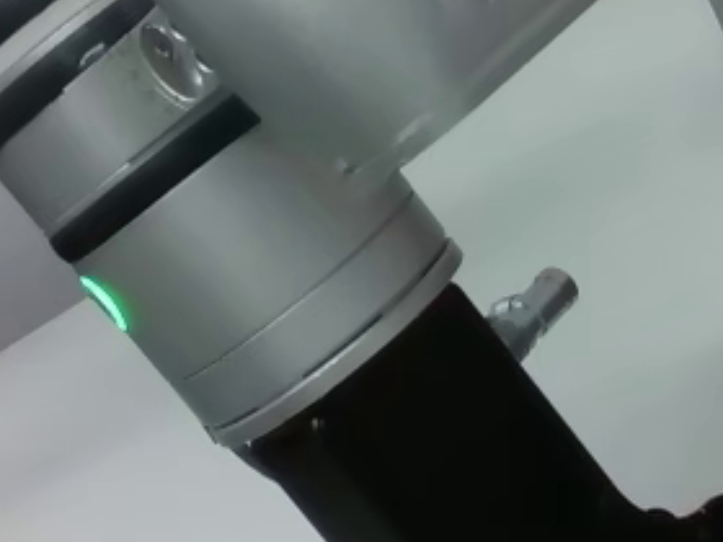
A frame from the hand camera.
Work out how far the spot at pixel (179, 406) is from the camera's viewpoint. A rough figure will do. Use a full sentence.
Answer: The image puts the spot at pixel (179, 406) at a depth of 62 cm.
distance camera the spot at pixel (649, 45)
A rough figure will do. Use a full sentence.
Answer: The camera is separated from the spot at pixel (649, 45) by 68 cm.
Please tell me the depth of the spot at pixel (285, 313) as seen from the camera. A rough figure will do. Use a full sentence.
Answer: Looking through the camera, the spot at pixel (285, 313) is about 25 cm away.
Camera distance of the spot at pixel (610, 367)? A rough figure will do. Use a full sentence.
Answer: The z-distance from the camera to the spot at pixel (610, 367) is 50 cm.
